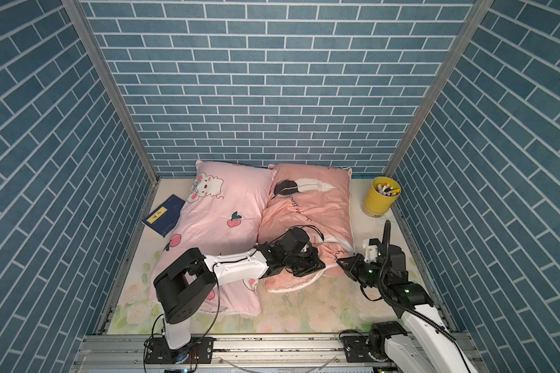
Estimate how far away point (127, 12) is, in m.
0.739
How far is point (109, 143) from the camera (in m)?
0.902
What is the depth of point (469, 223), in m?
0.775
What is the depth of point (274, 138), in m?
1.090
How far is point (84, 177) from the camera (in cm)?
77.7
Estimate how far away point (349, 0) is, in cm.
71.5
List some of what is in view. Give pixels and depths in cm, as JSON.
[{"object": "yellow pen cup", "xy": [383, 193], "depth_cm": 99.0}]
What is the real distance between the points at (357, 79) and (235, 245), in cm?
75.1
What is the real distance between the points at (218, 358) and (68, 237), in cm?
57.3
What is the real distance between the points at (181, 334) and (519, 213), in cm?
91.3
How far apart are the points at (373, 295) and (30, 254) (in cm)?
102.3
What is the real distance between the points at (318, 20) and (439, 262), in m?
0.937
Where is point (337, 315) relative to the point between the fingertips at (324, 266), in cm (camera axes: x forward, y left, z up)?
2.1, -4.8, -17.2
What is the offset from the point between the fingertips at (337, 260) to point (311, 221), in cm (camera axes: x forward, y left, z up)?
13.0, 6.2, 11.9
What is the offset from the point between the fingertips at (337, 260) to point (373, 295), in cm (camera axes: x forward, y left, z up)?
5.0, -14.5, -13.5
